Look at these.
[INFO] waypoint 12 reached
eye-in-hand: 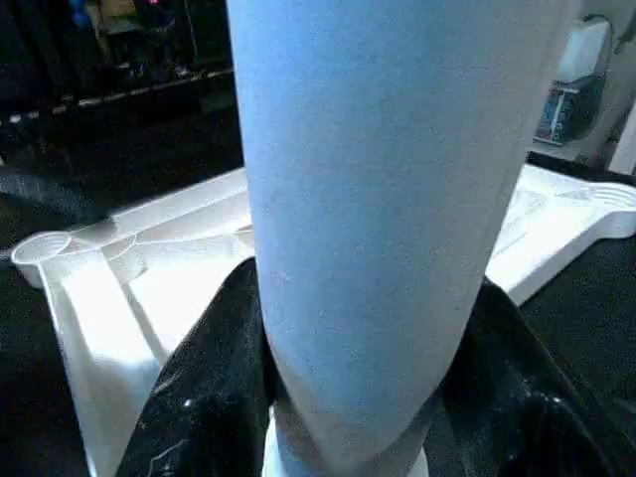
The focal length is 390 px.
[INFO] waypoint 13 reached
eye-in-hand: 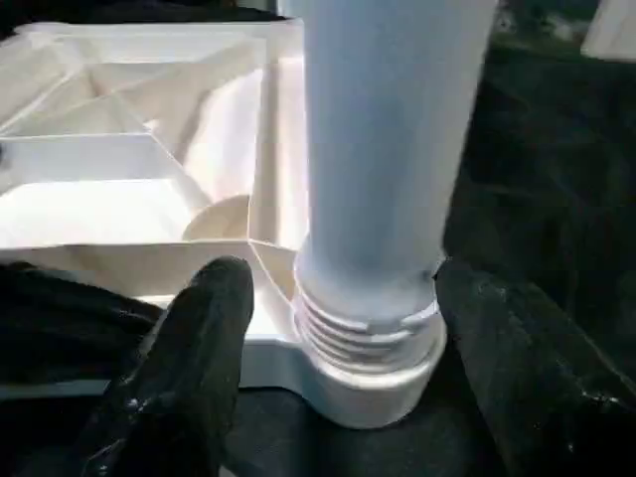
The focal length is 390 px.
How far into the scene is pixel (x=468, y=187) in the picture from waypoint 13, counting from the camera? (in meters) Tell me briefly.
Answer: Depth: 0.234 meters.
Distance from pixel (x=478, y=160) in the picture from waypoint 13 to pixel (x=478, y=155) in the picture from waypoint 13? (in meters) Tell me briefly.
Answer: Close to 0.007 meters.
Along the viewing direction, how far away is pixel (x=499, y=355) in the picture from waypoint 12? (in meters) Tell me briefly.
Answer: Roughly 0.071 meters from the viewpoint.
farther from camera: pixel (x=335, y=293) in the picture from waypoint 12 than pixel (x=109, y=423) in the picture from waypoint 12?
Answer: no
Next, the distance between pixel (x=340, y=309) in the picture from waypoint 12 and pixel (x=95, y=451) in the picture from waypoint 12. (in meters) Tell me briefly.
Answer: About 0.219 meters apart.
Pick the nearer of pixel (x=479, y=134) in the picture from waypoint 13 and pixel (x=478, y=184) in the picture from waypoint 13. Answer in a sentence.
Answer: It's pixel (x=478, y=184) in the picture from waypoint 13.
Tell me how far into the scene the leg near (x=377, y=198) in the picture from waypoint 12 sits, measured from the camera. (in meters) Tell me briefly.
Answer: 0.051 meters or so.
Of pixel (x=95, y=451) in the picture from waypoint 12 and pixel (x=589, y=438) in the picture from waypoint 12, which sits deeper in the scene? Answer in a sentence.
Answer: Pixel (x=95, y=451) in the picture from waypoint 12 is more distant.
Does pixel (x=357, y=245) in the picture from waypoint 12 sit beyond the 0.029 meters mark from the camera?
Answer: yes
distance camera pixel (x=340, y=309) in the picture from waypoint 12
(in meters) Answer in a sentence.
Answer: Pixel (x=340, y=309) in the picture from waypoint 12 sits about 0.062 meters away.
